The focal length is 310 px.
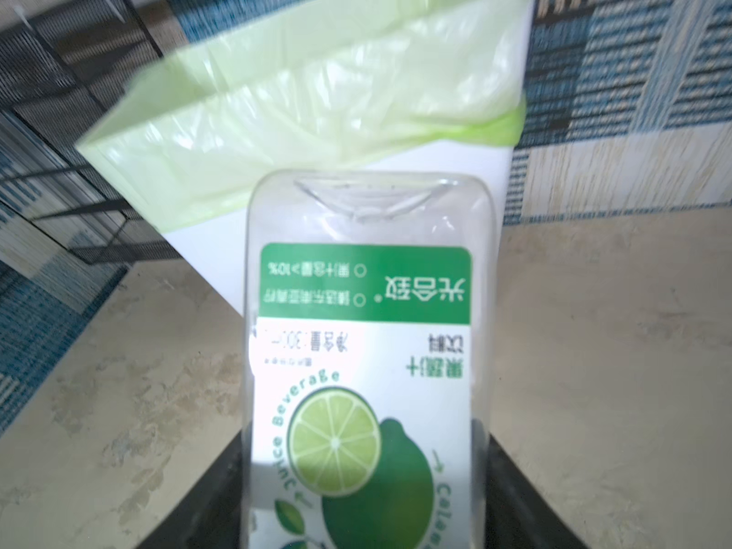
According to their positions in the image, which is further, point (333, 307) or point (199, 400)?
point (199, 400)

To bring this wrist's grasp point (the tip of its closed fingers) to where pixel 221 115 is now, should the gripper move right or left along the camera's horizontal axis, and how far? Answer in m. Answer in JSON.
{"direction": "left", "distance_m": 0.080}

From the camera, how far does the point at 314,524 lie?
0.224ft

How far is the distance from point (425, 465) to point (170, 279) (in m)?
0.686

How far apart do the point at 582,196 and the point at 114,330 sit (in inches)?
32.20

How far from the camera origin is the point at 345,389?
70 mm

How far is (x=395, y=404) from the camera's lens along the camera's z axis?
6.9cm

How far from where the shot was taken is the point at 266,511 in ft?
0.230

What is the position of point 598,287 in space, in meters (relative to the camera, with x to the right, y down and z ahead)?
(0.289, 0.015, 0.390)

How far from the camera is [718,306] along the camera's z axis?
1.126 ft

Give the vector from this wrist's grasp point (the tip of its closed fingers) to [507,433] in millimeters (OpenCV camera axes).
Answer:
(146, 101, 223)

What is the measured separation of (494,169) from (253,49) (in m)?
0.282

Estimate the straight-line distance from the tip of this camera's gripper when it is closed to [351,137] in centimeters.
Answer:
16.3

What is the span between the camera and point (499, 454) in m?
0.081

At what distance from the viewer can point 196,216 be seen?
0.219m

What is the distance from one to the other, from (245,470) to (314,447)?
1.8 centimetres

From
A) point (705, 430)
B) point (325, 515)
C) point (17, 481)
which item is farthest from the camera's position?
point (17, 481)

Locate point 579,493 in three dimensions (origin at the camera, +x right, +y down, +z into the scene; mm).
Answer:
(188, 181, 277)

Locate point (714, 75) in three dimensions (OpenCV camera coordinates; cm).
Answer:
(37.5, -20.0, 33.7)

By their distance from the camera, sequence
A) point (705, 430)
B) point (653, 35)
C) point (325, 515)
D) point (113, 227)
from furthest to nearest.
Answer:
1. point (113, 227)
2. point (653, 35)
3. point (705, 430)
4. point (325, 515)

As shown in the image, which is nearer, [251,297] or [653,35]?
[251,297]

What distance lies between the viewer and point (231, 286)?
0.907 ft

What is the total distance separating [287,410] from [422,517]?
0.036m

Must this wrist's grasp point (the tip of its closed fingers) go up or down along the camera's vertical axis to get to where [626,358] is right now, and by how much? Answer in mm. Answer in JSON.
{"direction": "down", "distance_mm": 34}

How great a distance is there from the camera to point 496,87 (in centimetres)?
18.6

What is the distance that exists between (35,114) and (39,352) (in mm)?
403

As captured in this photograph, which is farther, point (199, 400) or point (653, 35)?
point (199, 400)
